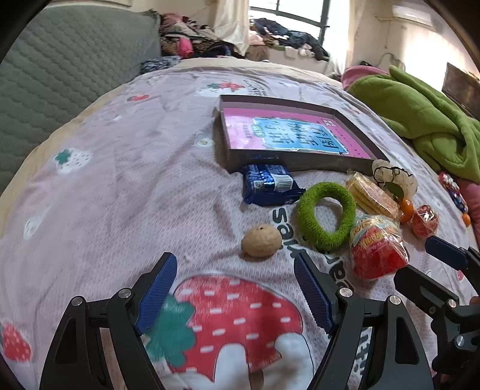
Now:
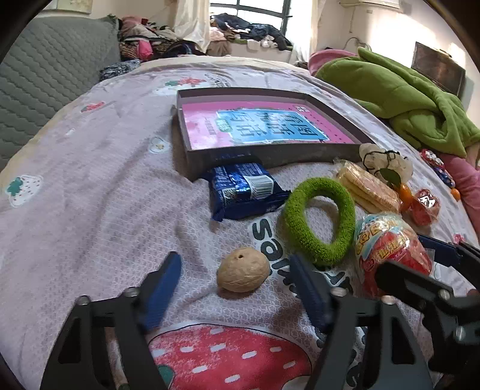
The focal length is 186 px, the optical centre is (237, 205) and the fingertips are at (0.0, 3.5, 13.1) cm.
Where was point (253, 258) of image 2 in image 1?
[270, 230]
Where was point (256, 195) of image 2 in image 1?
[278, 189]
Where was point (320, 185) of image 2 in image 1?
[330, 188]
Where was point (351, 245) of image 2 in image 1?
[347, 237]
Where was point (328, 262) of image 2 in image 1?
[326, 246]
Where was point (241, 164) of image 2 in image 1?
[270, 164]
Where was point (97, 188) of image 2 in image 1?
[149, 168]
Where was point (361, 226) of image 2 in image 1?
[357, 221]
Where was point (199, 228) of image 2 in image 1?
[233, 207]
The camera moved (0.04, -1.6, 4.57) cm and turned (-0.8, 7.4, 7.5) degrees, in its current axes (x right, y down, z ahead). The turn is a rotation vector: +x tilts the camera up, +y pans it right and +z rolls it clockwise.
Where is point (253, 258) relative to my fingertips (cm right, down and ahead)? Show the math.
Same point in image 1: (270, 230)
Lens distortion: small
Corrected for the turn = (270, 230) rotated by (0.8, -7.4, -7.5) degrees = (248, 224)
Parallax in y = 224 - 258 = -34 px
Pixels from centre = 224 - 205 = 19 px
Depth = (focal length * move down - pixels from centre * move ahead) / parallax = (186 * (-1.6) - 19 * 4.57) / (-34) = (-297.6 - 86.83) / (-34) = -384.43 / (-34) = 11.3 cm
Right of the camera = (x - centre x) * depth / focal length = (253 - 237) * 11.3 / 186 = 1.0 cm
Down from the camera = (y - centre y) * depth / focal length = (258 - 205) * 11.3 / 186 = 3.2 cm
From the fingertips = (right, down, depth) - fingertips = (1.0, 3.2, 11.3) - (0.0, 3.5, 13.1) = (1.0, -0.3, -1.8) cm
Would the fingertips close on that exact spot? yes
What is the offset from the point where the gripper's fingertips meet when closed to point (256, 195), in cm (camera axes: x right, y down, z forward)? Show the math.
Same point in image 1: (278, 189)
Lens distortion: too large to triangulate
Depth by eye: about 14.6 cm
Right of the camera = (x - centre x) * depth / focal length = (256 - 237) * 14.6 / 186 = 1.5 cm
Down from the camera = (y - centre y) * depth / focal length = (195 - 205) * 14.6 / 186 = -0.8 cm
From the fingertips = (right, down, depth) - fingertips = (1.5, -0.8, 14.6) - (0.0, 3.5, 13.1) = (1.5, -4.3, 1.5) cm
Would the fingertips close on that exact spot? no
